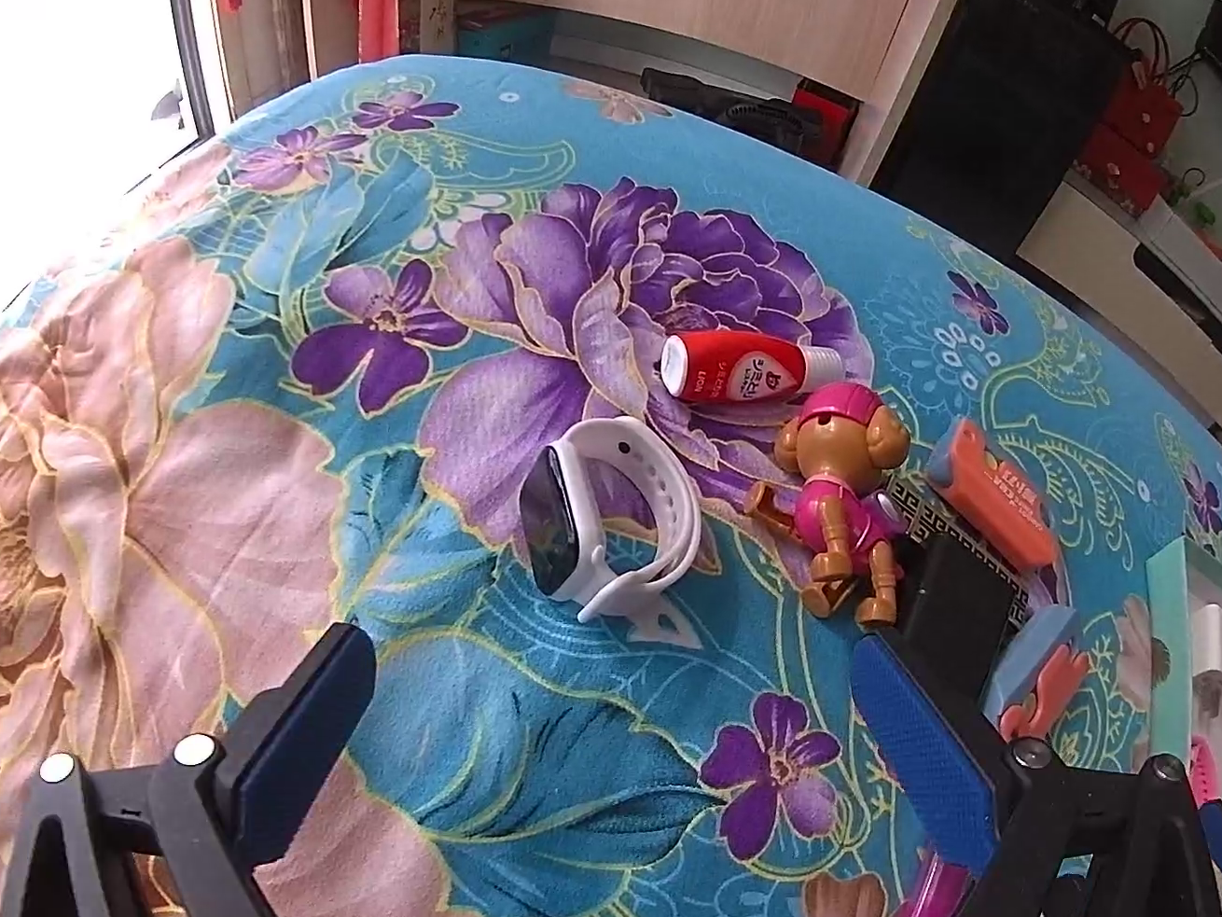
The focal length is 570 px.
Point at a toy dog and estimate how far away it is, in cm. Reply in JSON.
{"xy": [843, 437], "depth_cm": 17.4}
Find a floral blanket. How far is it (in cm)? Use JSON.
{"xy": [273, 415], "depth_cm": 17.4}
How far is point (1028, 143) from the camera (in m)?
0.787
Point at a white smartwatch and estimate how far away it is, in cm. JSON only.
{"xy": [563, 542], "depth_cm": 14.3}
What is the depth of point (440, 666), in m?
0.144
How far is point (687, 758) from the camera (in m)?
0.142
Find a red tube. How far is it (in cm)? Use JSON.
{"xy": [703, 365], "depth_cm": 19.5}
